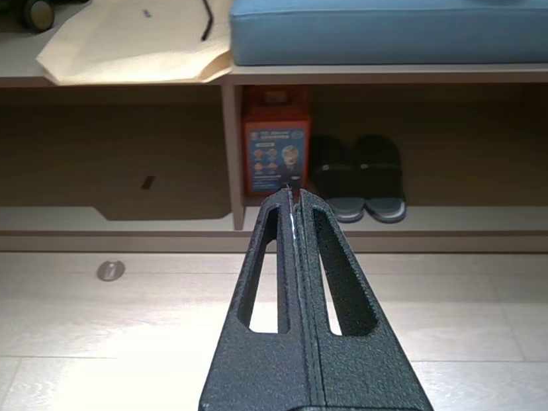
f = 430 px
How much distance lies between the spot at pixel x=11, y=382 and the spot at pixel x=51, y=240, point to point in mm? Roughly is fine. Digits only.
302

What's the camera's distance to the spot at pixel x=193, y=371 in mm? Roughly is fine. Digits only.
757

distance camera the spot at pixel x=51, y=147
Report lengths in mm. Roughly is fine. Digits only.
1098

